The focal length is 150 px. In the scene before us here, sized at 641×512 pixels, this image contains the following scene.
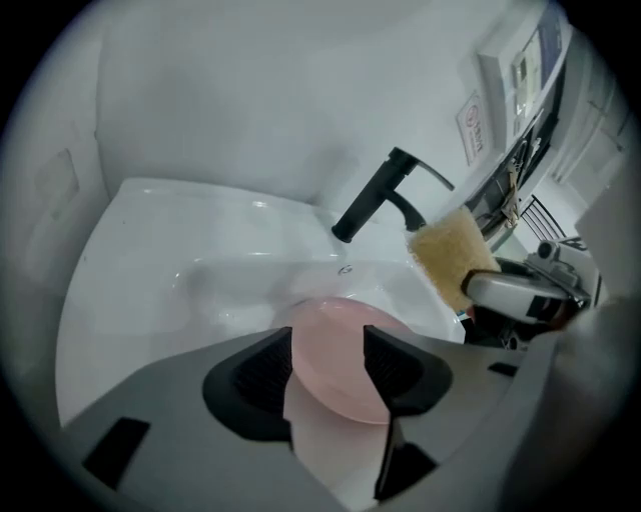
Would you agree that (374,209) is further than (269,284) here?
Yes

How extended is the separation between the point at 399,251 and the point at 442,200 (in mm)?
299

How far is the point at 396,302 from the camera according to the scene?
42.2cm

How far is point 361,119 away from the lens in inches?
7.50

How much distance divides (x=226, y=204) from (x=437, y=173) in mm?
290

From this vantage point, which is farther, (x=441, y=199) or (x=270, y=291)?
(x=441, y=199)

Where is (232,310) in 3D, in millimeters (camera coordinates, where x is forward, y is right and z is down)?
(201, -131, 82)

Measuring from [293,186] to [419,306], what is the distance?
1.502 ft

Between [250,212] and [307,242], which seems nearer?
[250,212]

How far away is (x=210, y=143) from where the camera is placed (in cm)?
14.8

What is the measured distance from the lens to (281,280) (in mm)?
227

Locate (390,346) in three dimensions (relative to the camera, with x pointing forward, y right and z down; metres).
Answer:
(0.062, 0.033, 0.044)

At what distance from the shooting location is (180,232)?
0.134 m

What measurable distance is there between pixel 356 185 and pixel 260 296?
0.919 feet

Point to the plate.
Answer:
[336, 365]

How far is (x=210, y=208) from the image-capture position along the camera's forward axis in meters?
0.170

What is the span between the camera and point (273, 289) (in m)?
0.229

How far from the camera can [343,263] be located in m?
0.273
